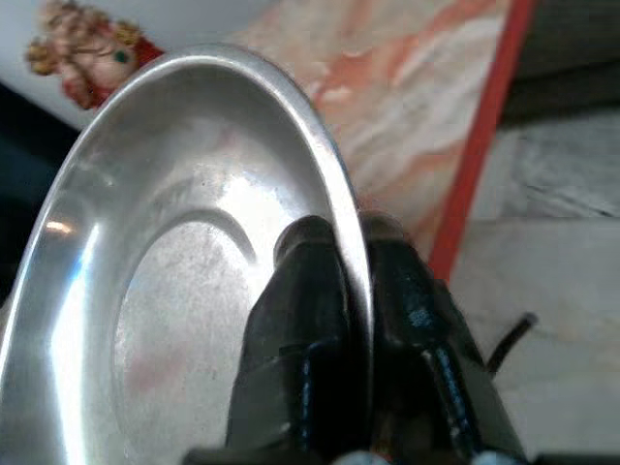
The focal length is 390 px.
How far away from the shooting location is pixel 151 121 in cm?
16.0

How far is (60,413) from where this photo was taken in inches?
6.94

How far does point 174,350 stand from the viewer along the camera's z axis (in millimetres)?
142

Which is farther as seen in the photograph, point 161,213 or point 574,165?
point 574,165

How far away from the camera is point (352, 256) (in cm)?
7.3

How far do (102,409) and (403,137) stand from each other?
0.187m

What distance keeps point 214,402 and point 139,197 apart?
0.342ft

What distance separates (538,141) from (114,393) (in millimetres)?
972

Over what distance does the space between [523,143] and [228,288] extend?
94.7cm

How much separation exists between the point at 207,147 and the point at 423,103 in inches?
4.43

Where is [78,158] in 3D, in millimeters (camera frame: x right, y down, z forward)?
(-106, -32, 177)

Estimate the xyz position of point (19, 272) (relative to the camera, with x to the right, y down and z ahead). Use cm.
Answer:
(-14.3, 2.2, 18.9)

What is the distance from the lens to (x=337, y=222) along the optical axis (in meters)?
0.076

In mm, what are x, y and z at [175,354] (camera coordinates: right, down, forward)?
(-49, 46, 141)

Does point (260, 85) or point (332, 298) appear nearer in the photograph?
point (332, 298)

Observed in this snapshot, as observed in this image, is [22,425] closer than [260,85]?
No

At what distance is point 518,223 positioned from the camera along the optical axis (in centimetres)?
87.0

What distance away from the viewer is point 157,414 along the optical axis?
5.59 inches

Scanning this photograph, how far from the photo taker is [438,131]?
0.179 m

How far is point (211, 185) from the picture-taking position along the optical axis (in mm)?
150

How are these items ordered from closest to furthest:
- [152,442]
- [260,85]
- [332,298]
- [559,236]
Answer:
1. [332,298]
2. [260,85]
3. [152,442]
4. [559,236]

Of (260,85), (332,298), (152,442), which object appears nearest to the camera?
(332,298)

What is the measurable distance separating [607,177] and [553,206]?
0.119 m
